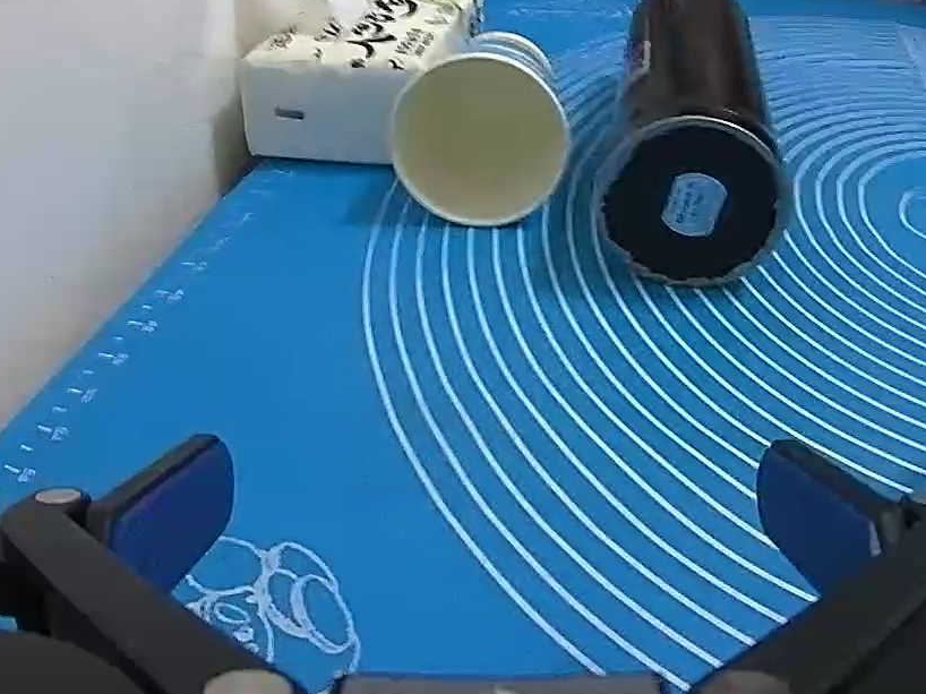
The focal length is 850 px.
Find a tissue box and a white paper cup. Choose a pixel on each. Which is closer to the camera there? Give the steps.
Tissue box: pixel (317, 86), depth ≈ 37.1 cm
White paper cup: pixel (481, 142), depth ≈ 32.9 cm
Depths: 32.9 < 37.1
Answer: white paper cup
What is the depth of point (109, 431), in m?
0.247
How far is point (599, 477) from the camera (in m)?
0.230
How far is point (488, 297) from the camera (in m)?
0.305
